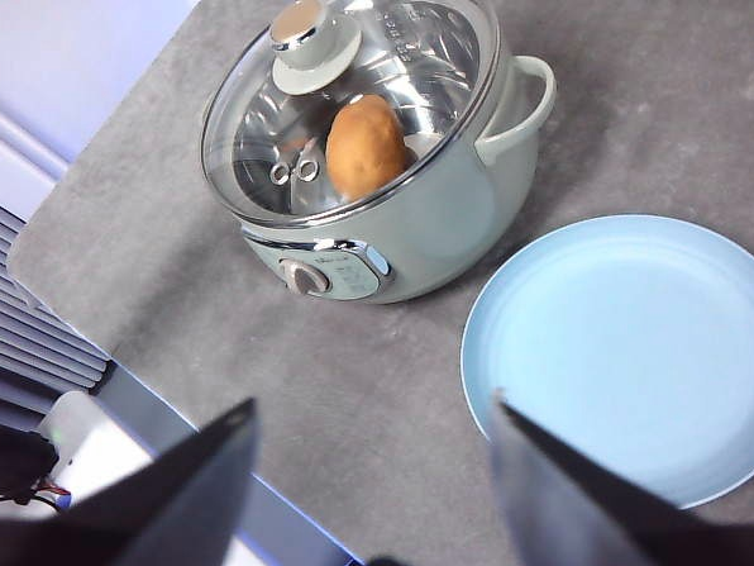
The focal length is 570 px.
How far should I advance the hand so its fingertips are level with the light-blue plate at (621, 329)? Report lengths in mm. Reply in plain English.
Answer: I'd say 239 mm.
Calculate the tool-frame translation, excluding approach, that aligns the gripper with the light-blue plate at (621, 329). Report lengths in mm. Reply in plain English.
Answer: Shift 168 mm to the right and 85 mm down.
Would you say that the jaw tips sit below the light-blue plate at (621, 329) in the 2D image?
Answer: Yes.
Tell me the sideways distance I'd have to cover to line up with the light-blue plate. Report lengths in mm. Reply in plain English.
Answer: My estimate is 168 mm to the right.
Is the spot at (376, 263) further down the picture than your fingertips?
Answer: No.
